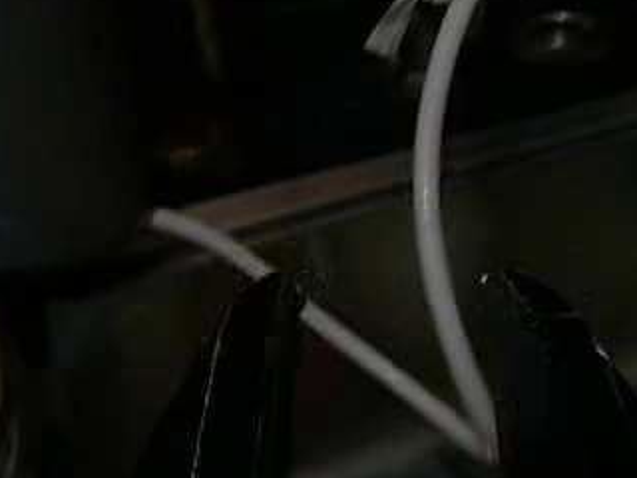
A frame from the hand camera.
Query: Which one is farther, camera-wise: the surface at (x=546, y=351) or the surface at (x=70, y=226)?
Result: The surface at (x=70, y=226).
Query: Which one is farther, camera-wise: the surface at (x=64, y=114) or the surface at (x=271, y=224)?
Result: The surface at (x=271, y=224).
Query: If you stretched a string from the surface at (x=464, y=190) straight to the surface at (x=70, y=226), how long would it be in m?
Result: About 0.212 m.
